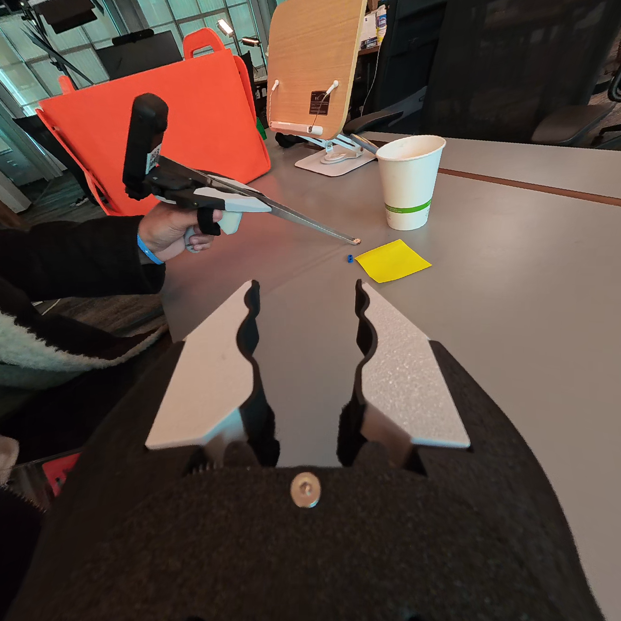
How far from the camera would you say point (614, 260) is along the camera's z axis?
285 millimetres

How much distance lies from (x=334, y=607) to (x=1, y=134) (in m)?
8.407

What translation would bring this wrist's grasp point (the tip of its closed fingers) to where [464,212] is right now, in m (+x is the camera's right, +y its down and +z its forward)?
(0.245, -0.141, 0.262)

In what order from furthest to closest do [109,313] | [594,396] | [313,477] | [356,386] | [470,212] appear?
[109,313]
[470,212]
[594,396]
[356,386]
[313,477]

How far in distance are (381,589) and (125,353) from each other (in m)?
0.412

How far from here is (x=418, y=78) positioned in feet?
4.027

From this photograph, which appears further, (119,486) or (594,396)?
(594,396)

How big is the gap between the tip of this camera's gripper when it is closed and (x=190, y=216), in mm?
291

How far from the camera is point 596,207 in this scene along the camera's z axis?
1.155ft

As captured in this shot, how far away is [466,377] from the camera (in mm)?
78

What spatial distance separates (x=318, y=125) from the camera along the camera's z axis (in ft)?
1.834

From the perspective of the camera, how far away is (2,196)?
14.106 feet

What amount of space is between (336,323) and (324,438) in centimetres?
13.0

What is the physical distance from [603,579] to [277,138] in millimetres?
1137

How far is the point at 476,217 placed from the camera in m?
0.396

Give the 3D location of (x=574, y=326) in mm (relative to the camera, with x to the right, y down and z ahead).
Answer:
(247, 15, 244)

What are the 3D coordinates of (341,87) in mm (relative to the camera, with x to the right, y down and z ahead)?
(57, -419, 490)

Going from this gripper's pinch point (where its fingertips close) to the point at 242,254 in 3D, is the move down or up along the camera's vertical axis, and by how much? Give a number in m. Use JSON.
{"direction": "up", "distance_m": 0.088}

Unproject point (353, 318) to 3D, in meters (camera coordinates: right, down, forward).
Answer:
(0.051, 0.009, 0.314)

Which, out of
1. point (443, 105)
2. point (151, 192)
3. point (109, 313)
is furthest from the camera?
point (109, 313)

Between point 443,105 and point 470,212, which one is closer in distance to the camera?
point 470,212

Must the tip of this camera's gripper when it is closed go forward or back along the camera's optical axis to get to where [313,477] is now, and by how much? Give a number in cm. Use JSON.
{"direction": "back", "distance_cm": 10.0}

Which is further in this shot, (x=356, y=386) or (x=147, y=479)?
(x=356, y=386)

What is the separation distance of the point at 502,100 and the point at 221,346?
111.3 centimetres

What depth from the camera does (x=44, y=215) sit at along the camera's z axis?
4.119m

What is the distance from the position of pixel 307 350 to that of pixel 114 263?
303 millimetres

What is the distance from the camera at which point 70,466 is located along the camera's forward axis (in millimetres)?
246
